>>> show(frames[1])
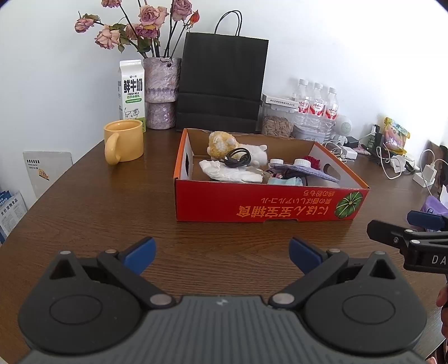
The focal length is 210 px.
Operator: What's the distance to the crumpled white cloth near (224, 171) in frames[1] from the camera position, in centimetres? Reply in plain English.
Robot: Its depth is about 34.7 centimeters.
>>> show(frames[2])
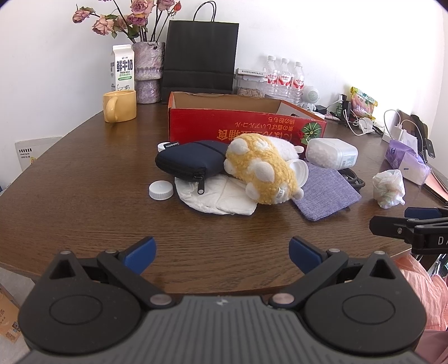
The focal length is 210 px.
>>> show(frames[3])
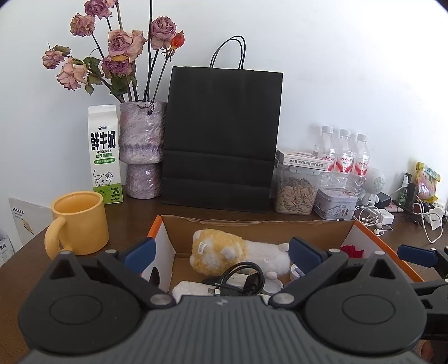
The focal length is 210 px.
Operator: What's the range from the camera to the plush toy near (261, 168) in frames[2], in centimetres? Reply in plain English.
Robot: Somewhere near 21.0 centimeters.
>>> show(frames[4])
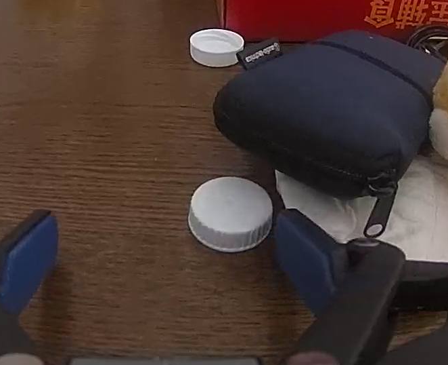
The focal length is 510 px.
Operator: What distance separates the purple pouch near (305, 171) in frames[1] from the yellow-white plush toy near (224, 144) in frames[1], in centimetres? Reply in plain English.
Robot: ~15.2 centimeters
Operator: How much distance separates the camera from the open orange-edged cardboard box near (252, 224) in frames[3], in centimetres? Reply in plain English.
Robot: Estimated at 29.3 centimeters.
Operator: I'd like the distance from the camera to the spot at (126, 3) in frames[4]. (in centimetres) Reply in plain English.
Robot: The camera is 33.4 centimeters from the spot at (126, 3) in frames[4].
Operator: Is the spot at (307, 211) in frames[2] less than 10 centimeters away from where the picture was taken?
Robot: No
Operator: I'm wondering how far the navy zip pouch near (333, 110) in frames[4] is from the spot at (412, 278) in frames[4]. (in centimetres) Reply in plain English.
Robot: Somewhere around 7.6 centimeters.
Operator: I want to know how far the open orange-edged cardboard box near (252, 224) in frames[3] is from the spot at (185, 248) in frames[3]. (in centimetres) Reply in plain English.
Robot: Roughly 10.6 centimeters in a straight line.
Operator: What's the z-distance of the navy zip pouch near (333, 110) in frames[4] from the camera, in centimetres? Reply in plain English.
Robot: About 16.1 centimeters.
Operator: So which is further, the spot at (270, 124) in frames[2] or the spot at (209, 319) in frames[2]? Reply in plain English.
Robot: The spot at (270, 124) in frames[2].
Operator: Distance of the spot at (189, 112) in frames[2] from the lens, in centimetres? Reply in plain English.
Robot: The depth is 33.5 centimeters.
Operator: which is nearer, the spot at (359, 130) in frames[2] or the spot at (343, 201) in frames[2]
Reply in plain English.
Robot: Closer: the spot at (343, 201) in frames[2]
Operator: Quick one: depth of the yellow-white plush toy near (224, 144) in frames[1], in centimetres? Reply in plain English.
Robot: 37.6 centimeters or so.
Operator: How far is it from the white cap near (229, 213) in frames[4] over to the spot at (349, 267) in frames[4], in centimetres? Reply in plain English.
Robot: I'd say 7.3 centimeters.
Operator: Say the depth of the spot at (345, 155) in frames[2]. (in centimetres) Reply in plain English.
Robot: Roughly 29.7 centimeters from the viewpoint.
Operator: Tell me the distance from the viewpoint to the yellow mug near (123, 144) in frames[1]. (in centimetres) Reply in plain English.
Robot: Maybe 41.1 centimeters.
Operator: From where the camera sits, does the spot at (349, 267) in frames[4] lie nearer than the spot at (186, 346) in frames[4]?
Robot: Yes
